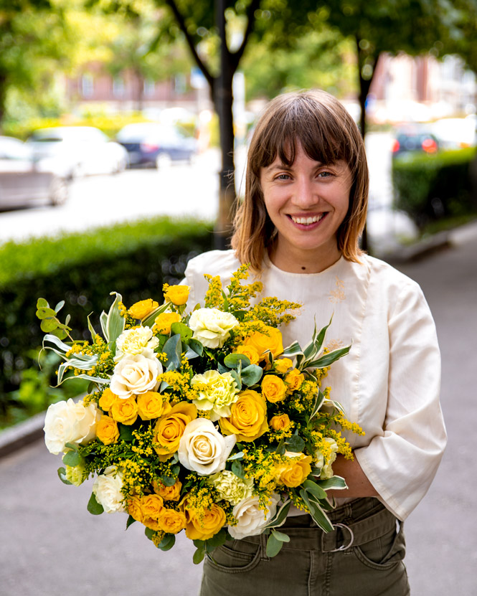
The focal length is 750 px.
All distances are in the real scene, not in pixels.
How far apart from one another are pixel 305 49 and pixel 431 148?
6.86m

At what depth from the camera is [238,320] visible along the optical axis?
68.9 inches

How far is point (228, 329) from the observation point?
5.35ft

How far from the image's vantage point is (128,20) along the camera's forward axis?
8.04 m

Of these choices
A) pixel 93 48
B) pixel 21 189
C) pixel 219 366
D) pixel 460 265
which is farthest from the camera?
pixel 93 48

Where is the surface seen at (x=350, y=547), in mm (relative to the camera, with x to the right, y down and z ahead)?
(274, 610, 1826)

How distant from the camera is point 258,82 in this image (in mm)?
38000

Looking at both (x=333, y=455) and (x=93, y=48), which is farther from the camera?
(x=93, y=48)

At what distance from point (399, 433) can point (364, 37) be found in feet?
24.3

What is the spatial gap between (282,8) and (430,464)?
721 cm

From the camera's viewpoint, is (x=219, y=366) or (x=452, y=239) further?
(x=452, y=239)

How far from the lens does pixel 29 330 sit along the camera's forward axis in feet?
17.7

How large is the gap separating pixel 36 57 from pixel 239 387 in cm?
2360

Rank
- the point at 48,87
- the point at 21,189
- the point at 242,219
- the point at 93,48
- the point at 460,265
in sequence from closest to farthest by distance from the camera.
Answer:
the point at 242,219 < the point at 460,265 < the point at 21,189 < the point at 93,48 < the point at 48,87

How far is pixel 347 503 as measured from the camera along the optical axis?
6.07 feet

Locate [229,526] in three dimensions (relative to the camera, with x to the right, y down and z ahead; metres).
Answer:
(-0.02, 0.50, 1.62)

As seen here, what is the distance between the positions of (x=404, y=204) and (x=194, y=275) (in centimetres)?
1242

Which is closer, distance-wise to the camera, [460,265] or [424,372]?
[424,372]

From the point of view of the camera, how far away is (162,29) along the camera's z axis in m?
7.96

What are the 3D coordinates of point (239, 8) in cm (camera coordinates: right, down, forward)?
(1, -303, 780)

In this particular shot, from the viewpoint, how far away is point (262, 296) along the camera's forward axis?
1.93 meters

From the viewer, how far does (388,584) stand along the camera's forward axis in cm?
186

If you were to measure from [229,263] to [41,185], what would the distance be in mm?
16987
